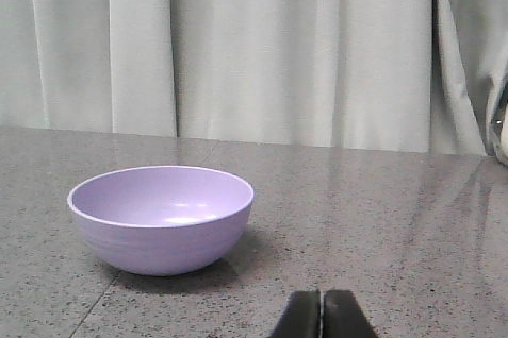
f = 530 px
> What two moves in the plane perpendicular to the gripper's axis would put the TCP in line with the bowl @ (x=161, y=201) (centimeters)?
Left: 13.6 centimeters, then down: 9.6 centimeters.
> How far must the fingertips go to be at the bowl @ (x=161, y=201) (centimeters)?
36.5 centimeters.
